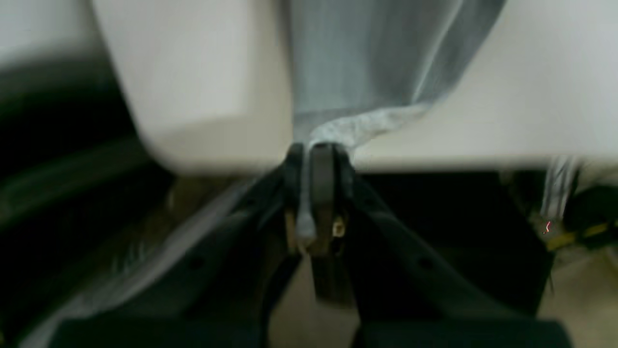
From where this photo was taken, how far away is the table at 194,97? Round it. Tell me briefly.
=> The depth is 25 cm.
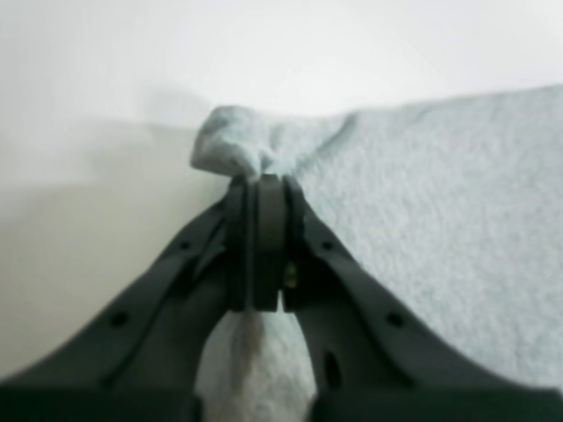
From where this photo was taken, how far away is the t-shirt at 466,235? Round it. Tell me briefly.
=> The depth is 16 cm.
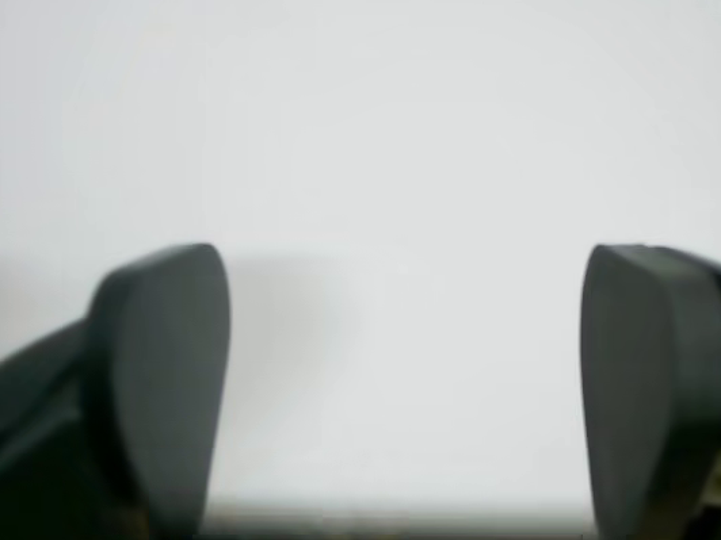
From where this photo was taken, how far away is the point at 716,214? Round it. Tell me briefly.
=> The depth is 17 cm.
